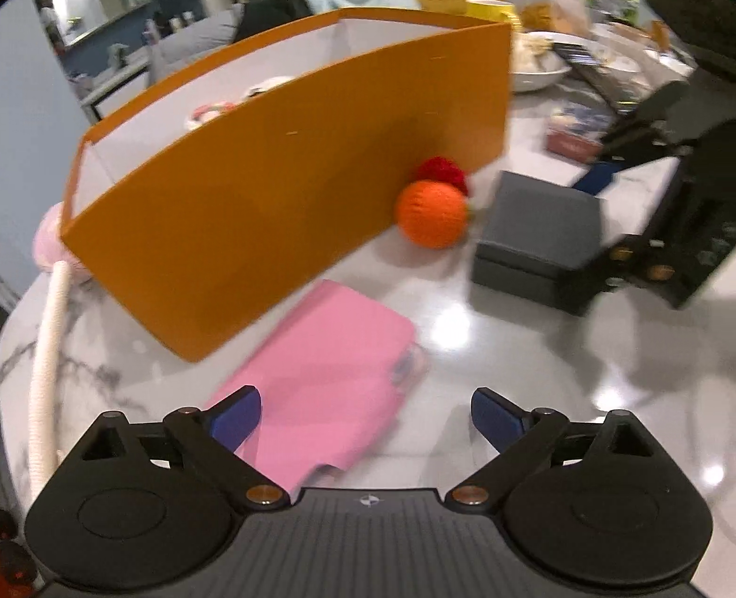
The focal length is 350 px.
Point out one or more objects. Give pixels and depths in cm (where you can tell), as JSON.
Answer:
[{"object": "pink-headed stick", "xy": [49, 323]}, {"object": "orange box", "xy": [285, 192], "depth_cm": 16.1}, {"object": "pink wallet", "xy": [322, 370], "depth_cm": 15.1}]

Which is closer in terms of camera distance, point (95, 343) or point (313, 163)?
point (313, 163)

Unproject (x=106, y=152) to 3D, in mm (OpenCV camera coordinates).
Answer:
(-235, -134, 229)

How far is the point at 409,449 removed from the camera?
150 mm

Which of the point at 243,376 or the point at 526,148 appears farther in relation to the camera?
the point at 526,148

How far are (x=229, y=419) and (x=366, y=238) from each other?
0.149 m

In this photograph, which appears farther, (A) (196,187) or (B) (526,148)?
(B) (526,148)

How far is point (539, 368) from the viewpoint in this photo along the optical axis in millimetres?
161

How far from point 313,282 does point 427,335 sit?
0.077 metres

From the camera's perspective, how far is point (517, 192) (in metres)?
0.188

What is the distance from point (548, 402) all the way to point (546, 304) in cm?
5.6

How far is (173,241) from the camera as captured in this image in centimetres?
13.7

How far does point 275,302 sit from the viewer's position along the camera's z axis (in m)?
0.204

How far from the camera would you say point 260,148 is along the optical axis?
13.9cm

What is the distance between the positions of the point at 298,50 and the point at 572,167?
289mm

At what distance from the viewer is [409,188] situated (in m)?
0.199

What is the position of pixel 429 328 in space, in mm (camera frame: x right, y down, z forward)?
(33, 15, 185)

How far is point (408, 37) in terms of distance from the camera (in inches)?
10.03
